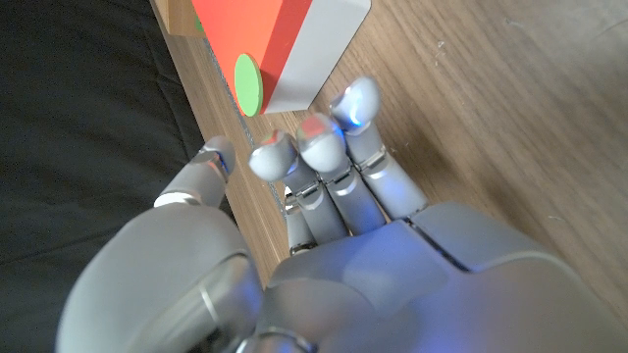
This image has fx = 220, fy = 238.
Q1. Compare point (318, 197) with the red book at (257, 32): which one is closer to the camera?
A1. point (318, 197)

Q2. Compare point (457, 43) with the green coin at (250, 84): which one is closer to the camera?
A2. point (457, 43)

Q3. Compare point (527, 54) with point (166, 169): which one is closer to the camera?
A3. point (527, 54)

Q4. Compare point (515, 139) with point (327, 226): which one is closer to the camera?
A4. point (327, 226)

Q5. Length of the straight line joining the red book at (257, 32) and the green coin at (250, 84), in inches? Digits only.
A5. 1.4

Q6. Please tell me the depth of point (503, 176) as seen from the camera. Report lengths in inches. Digits only.
A6. 5.4

